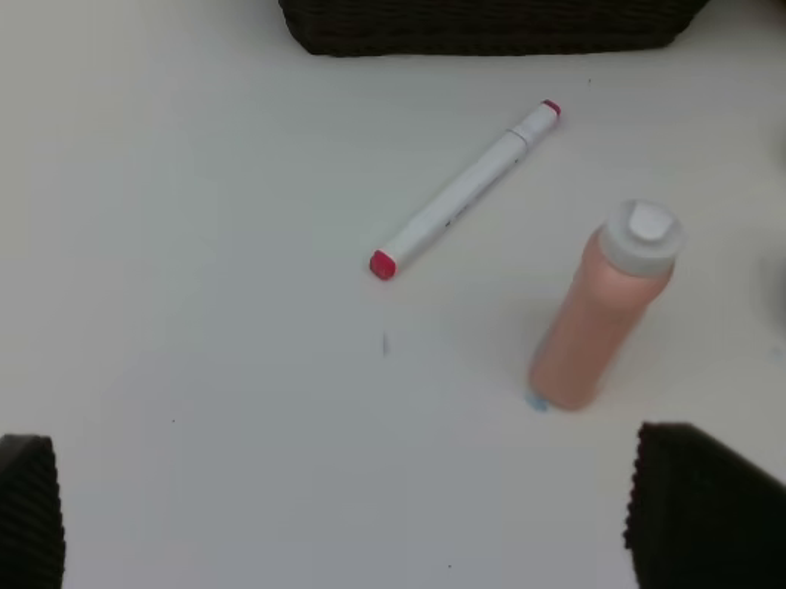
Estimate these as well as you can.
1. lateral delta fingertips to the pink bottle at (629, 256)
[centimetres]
right by 10.9 centimetres
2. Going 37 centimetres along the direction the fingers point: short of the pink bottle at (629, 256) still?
nope
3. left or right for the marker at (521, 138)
right
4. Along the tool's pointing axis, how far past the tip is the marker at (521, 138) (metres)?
roughly 0.360 metres
